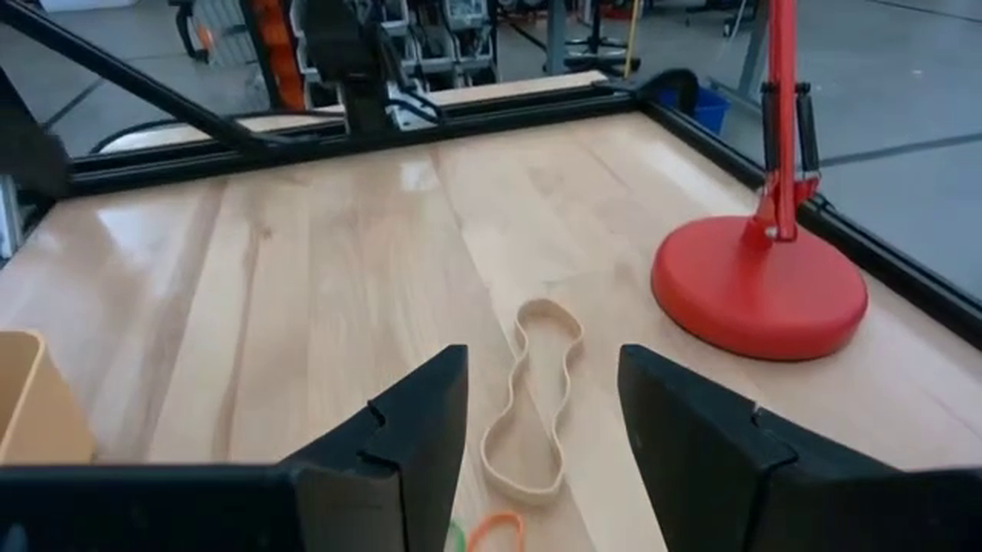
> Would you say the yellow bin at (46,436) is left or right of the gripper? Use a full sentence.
In the photo, the yellow bin at (46,436) is found to the left of the gripper.
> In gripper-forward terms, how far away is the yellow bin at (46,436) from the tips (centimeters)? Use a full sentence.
To be level with the yellow bin at (46,436), the gripper must still advance 10.1 cm.
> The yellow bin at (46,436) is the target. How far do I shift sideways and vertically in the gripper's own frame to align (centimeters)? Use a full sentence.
The gripper should go 22.9 cm to the left and 10.1 cm down.
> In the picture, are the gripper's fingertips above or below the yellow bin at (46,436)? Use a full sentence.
The gripper's fingertips appear above the yellow bin at (46,436) in the picture.
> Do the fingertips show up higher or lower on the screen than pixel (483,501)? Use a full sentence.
In the photo, the fingertips appear higher than pixel (483,501).
